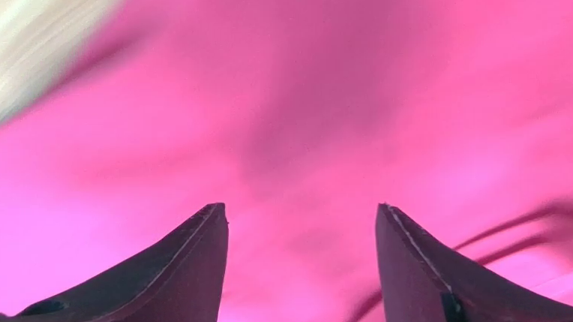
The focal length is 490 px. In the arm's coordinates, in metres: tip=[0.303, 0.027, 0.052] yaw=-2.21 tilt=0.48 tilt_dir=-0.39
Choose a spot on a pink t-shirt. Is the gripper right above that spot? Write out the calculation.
Pink t-shirt: at (472, 57)
Where the gripper would land: (313, 164)
Error right in the image ≈ 0.053 m
Error up in the image ≈ 0.042 m
Image right, in the arm's axes = (cos(yaw), sin(yaw)) = (cos(-2.21), sin(-2.21)) = (-0.597, -0.803)
Image up, in the arm's axes = (-sin(yaw), cos(yaw)) = (0.803, -0.597)
Move = error right × image right + error up × image up = 0.053 × (-0.597, -0.803) + 0.042 × (0.803, -0.597) = (0.002, -0.068) m
Target = tip + move = (0.303, 0.027) + (0.002, -0.068) = (0.305, -0.041) m
Length of the move = √(0.002² + (-0.068)²) = 0.068 m
Lined up (within 0.02 m)? 0.068 ≥ 0.02, so no
